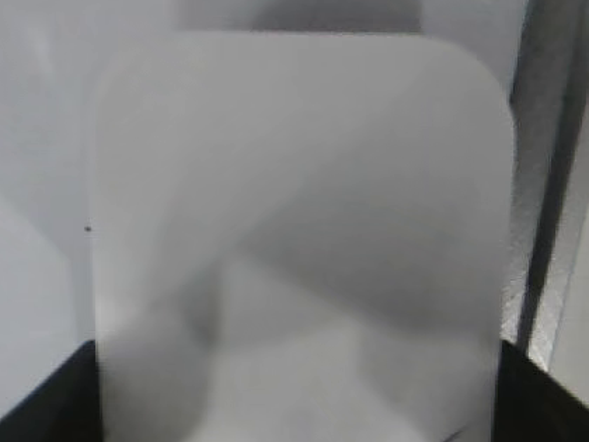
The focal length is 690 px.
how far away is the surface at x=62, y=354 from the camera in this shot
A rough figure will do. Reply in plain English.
Estimated at 6in.

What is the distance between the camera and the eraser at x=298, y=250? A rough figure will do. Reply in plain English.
I'd estimate 4in.

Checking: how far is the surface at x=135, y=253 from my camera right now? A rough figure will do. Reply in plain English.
About 4in from the camera.

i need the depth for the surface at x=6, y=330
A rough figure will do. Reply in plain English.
The camera is 6in from the surface at x=6, y=330.

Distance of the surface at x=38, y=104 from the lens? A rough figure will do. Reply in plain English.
The depth is 5in.

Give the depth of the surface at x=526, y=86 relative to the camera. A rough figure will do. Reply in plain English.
That's 5in.

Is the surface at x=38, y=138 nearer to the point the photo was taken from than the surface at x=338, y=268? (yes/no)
No

